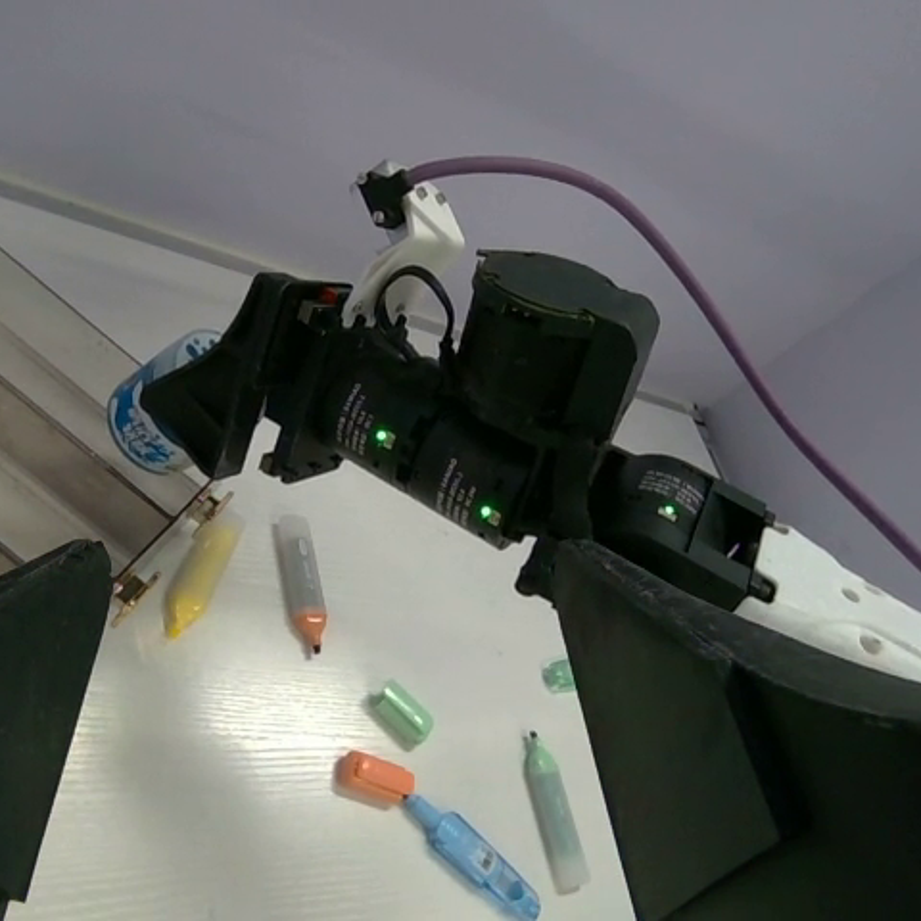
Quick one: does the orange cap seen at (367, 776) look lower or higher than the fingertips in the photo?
Lower
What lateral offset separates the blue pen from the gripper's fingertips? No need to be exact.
3 inches to the right
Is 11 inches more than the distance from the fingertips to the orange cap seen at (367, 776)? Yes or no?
No
